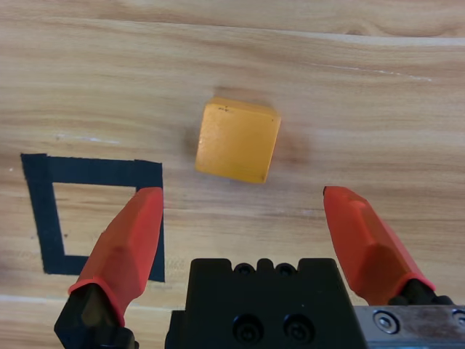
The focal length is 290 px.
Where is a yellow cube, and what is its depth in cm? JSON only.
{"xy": [240, 130], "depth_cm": 15.0}
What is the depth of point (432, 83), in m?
0.173
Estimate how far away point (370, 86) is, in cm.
17.5
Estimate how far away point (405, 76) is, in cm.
17.2
